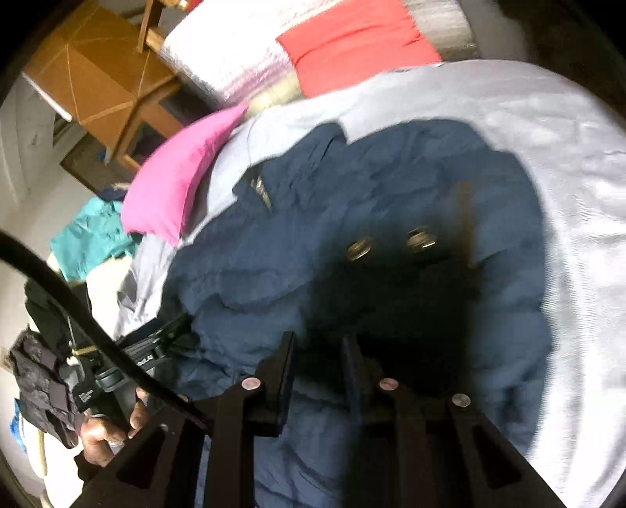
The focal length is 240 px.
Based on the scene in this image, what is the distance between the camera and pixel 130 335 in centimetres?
23.8

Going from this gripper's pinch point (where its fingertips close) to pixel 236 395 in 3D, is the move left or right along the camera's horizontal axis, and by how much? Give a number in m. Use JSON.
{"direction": "left", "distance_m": 0.028}

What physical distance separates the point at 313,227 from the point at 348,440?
0.460 ft

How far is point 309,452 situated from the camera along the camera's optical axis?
0.416 ft

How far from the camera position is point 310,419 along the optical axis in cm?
14.0

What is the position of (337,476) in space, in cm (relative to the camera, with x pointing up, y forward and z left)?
(-12.4, 10.8, -1.2)

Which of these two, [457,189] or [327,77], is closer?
[457,189]

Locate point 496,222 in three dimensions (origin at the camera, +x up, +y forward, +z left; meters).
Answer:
(0.027, 0.095, -0.091)

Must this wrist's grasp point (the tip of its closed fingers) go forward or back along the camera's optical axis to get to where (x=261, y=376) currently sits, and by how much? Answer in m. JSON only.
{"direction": "back", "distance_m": 0.044}

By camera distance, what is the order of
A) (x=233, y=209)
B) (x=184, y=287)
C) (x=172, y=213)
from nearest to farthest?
(x=184, y=287) < (x=233, y=209) < (x=172, y=213)

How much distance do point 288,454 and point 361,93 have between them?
556 millimetres

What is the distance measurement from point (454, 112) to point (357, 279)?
0.870 ft

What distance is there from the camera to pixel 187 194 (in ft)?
1.510

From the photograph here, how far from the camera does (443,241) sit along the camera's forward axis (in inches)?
4.50

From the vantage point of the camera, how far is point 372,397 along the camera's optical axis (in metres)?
0.074

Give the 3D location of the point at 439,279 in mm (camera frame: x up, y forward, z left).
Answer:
(-2, 111, -62)

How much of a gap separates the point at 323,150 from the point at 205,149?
364 mm

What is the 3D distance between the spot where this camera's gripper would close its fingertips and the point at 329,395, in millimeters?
44

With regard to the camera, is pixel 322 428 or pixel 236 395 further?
pixel 322 428

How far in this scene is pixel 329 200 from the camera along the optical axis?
22.8 cm

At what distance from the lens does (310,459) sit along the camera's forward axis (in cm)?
12.3

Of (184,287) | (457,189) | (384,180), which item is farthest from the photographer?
(184,287)

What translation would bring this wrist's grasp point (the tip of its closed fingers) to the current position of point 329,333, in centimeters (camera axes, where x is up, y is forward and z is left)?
(0.2, 1.0, -0.6)

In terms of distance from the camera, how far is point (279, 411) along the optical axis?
0.229 ft

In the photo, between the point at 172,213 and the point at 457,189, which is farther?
the point at 172,213

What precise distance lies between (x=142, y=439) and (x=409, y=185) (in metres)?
0.181

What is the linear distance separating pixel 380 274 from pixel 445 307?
4.2 centimetres
